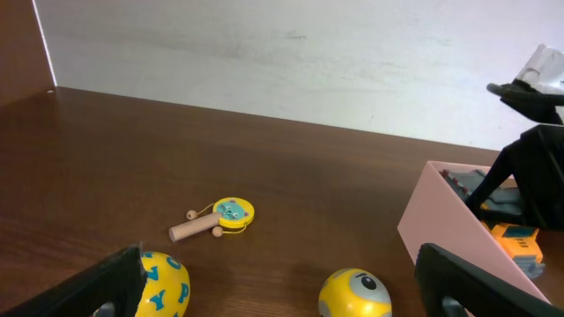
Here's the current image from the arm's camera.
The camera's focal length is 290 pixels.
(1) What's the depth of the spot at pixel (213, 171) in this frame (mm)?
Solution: 428mm
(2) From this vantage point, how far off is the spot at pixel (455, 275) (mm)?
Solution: 75mm
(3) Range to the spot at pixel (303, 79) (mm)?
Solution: 579mm
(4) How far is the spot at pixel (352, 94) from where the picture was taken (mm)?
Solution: 586mm
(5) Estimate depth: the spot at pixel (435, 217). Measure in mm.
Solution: 292mm
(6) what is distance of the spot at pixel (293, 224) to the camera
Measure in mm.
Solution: 352mm
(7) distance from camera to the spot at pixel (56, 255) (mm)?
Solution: 275mm
